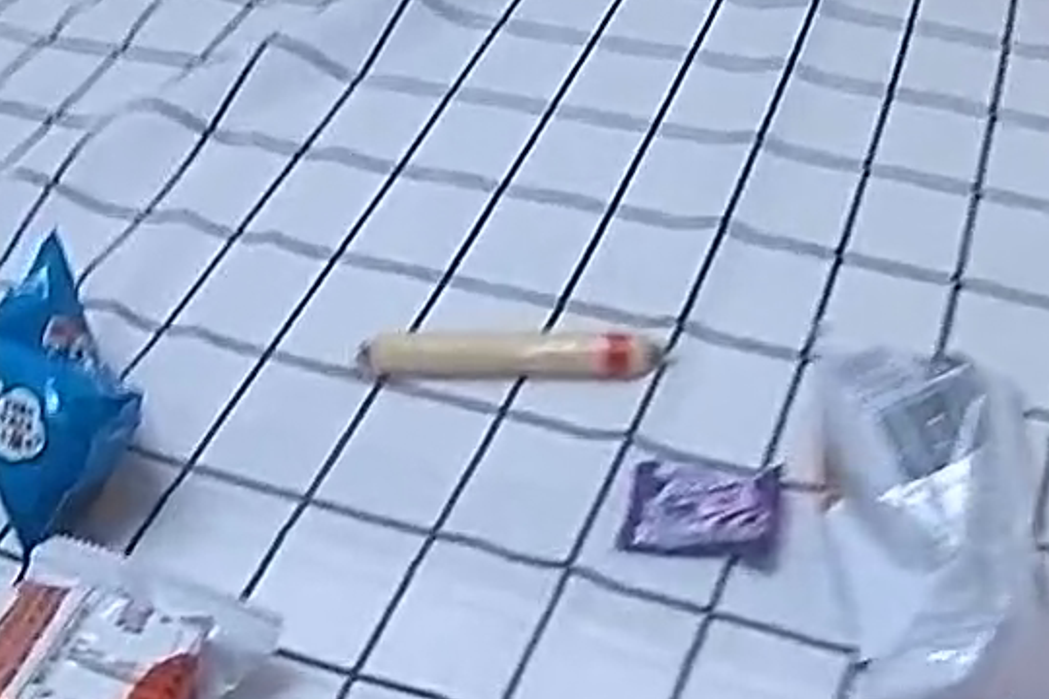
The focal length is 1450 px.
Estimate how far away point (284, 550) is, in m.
0.394
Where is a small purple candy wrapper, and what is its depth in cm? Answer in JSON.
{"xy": [690, 505], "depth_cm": 37.4}
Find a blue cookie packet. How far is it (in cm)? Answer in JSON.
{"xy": [53, 418], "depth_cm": 37.7}
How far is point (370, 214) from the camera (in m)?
0.489
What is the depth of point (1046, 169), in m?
0.459
